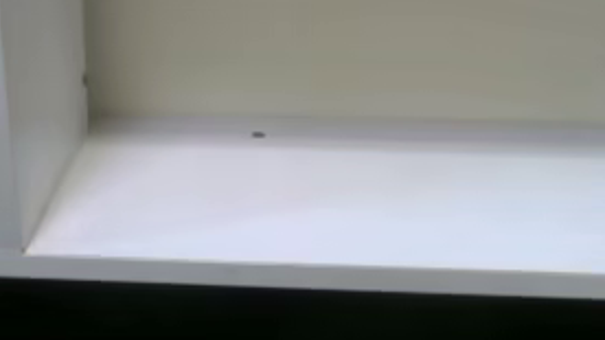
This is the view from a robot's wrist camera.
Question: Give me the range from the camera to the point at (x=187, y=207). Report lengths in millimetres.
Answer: About 349 millimetres

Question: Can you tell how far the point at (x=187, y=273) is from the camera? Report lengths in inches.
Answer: About 12.0 inches

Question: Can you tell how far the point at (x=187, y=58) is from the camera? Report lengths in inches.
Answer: About 17.5 inches

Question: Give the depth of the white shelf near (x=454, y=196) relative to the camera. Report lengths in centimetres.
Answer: About 38.6 centimetres

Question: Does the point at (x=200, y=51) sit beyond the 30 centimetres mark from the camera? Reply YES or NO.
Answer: YES

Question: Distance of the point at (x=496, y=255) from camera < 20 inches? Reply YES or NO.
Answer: YES

